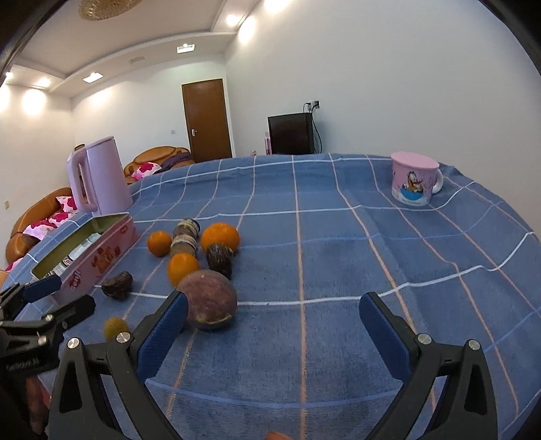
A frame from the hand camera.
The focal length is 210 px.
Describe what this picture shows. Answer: A room with a table covered in a striped cloth, holding a group of fruit, a mug, a jug-like container and a box, with black gripper fingers at the bottom edge and a door in the background.
Is point 238,207 nearer the camera than point 240,63, or is it the reverse? Answer: Between point 238,207 and point 240,63, the one that comes first in depth is point 238,207.
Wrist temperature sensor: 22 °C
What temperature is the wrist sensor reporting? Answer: 22 °C
Give me the depth of point 156,81. Answer: The distance between the lens and point 156,81 is 287.8 cm.
How far is the passion fruit at 207,300 from where the picture was taken? Answer: Measured from the camera, the passion fruit at 207,300 is 13.7 cm away.
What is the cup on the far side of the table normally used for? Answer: It is normally used for drinking hot drinks such as tea or coffee.
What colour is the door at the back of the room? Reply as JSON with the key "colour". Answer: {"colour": "brown"}
Please verify whether the lens is less than 58 cm from the pink cartoon mug at 414,183. Return a boolean. Answer: True
